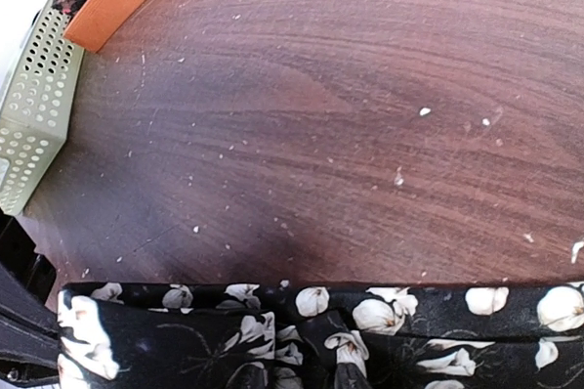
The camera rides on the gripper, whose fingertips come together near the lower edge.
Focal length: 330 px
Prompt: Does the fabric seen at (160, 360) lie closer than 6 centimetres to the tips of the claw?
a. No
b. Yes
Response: b

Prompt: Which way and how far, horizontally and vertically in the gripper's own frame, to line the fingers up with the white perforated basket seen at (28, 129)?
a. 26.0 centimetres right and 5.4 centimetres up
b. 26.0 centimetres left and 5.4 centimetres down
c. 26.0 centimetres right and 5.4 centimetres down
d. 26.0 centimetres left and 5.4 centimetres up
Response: d

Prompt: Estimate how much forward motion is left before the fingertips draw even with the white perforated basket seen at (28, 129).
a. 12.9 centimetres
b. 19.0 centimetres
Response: b

